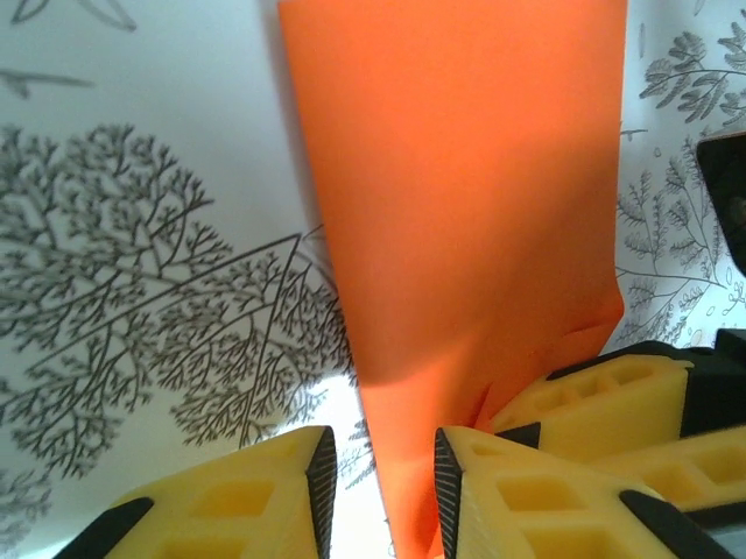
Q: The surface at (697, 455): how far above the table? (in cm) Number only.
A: 5.2
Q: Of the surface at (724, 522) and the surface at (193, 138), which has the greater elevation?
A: surface at (724, 522)
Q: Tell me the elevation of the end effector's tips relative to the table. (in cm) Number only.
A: 1.7
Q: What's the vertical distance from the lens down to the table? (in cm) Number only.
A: 8.3
